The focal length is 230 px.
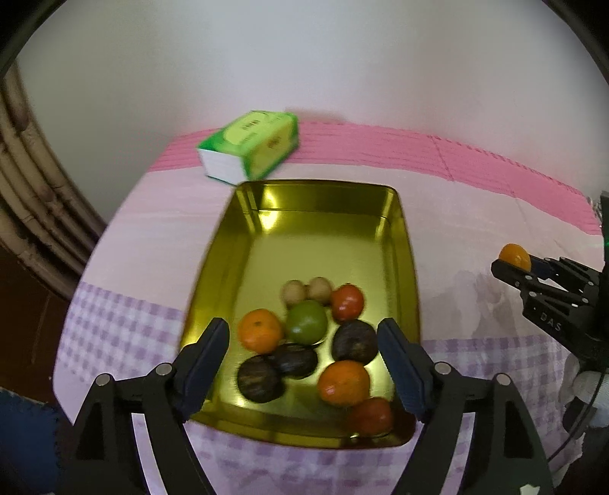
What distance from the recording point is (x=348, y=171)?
0.321 m

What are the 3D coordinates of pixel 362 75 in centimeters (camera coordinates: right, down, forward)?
(10.7, -32.8, 31.6)

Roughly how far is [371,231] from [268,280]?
125 mm

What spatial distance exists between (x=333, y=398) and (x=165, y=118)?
61.8cm

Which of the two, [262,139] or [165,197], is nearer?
[262,139]

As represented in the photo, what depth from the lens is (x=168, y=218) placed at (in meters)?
0.295

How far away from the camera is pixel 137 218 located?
0.305 metres

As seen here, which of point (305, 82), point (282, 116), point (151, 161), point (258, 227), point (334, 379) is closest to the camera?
point (334, 379)

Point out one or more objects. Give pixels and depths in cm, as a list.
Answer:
- gold-lined tin (400, 244): 21.5 cm
- green fruit (306, 322): 17.7 cm
- green tissue pack (249, 149): 27.0 cm

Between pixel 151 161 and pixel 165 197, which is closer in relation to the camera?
pixel 165 197

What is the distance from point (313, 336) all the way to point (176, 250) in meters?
0.199

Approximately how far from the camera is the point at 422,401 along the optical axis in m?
0.061

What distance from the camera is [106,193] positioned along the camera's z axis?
2.148ft

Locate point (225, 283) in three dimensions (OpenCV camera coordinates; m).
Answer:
(-0.079, 0.025, 0.230)

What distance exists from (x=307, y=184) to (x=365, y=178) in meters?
0.113

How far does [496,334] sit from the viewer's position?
0.177m

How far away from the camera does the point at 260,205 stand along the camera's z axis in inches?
10.80

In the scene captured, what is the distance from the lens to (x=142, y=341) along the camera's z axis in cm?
19.9
